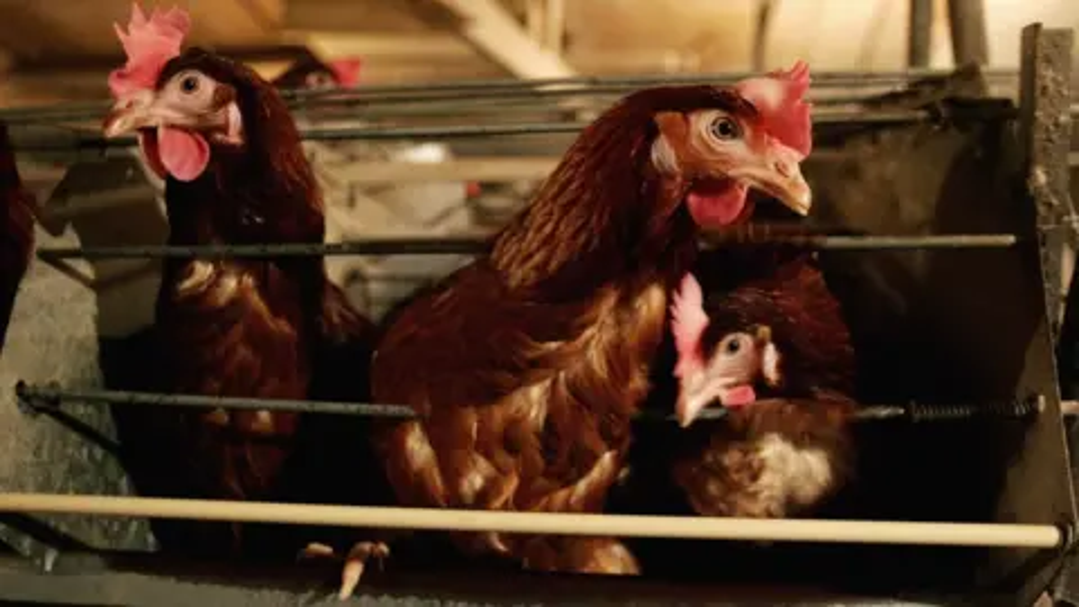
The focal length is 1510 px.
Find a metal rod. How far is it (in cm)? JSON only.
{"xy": [394, 410], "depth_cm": 68.3}
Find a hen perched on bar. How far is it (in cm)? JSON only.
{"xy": [576, 311], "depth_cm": 69.9}
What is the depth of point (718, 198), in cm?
67.1
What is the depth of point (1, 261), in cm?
84.3
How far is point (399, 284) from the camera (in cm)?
93.0
